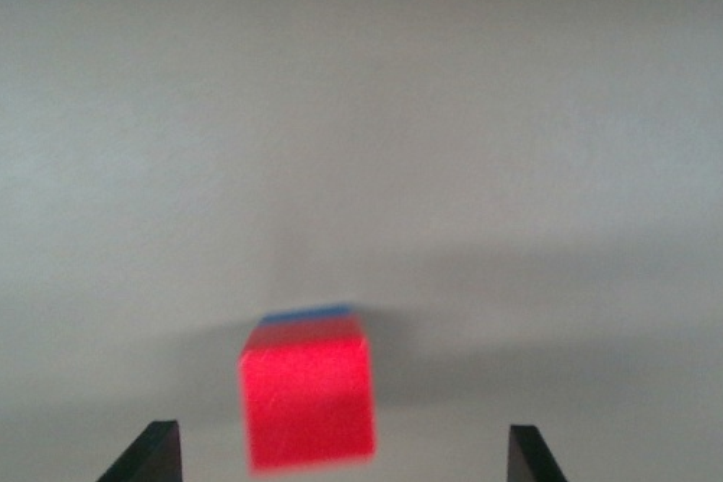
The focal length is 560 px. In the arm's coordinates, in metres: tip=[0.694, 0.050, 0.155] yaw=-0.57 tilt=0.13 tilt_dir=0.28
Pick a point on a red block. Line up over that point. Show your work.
Red block: at (305, 367)
Going straight down, the gripper lands at: (346, 382)
Gap right in the picture ≈ -0.016 m
Gap up in the picture ≈ 0.006 m
Picture right, in the arm's axes = (cos(yaw), sin(yaw)) = (cos(-0.57), sin(-0.57)) = (0.842, -0.540)
Picture up, in the arm's axes = (-sin(yaw), cos(yaw)) = (0.540, 0.842)
Move = gap right × picture right + gap up × picture up = -0.016 × (0.842, -0.540) + 0.006 × (0.540, 0.842) = (-0.010, 0.014) m
Target = tip + move = (0.694, 0.050) + (-0.010, 0.014) = (0.684, 0.064) m
Length of the move = √((-0.010)² + 0.014²) = 0.017 m
Lined up to begin with (within 0.02 m)? 0.017 < 0.02, so yes
